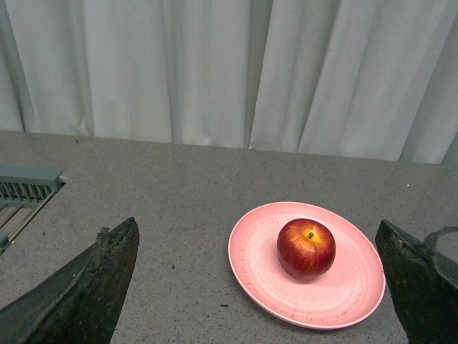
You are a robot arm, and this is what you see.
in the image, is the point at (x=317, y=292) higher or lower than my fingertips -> Lower.
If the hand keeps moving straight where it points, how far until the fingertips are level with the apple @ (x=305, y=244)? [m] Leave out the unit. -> 0.200
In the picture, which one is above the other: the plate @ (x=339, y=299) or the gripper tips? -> The gripper tips.
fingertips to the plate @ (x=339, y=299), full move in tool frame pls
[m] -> 0.140 to the right, 0.269 down and 0.170 forward
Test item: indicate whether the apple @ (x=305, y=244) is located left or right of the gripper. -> right
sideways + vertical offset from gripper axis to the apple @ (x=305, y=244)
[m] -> 0.091 to the right and 0.196 down
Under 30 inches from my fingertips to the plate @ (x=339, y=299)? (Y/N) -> Y.
